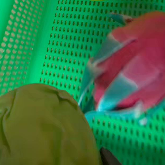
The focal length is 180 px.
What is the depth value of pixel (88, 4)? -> Roughly 0.285 meters
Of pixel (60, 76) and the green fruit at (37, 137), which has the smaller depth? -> The green fruit at (37, 137)
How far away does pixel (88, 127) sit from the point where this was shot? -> Roughly 0.093 meters
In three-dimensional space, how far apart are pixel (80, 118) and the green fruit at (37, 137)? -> Roughly 0.023 meters
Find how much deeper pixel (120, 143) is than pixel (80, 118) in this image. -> Roughly 0.161 meters
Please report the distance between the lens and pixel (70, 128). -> Roughly 0.086 meters
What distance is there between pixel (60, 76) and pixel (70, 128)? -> Roughly 0.187 meters
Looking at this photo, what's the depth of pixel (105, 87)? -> Roughly 0.202 meters
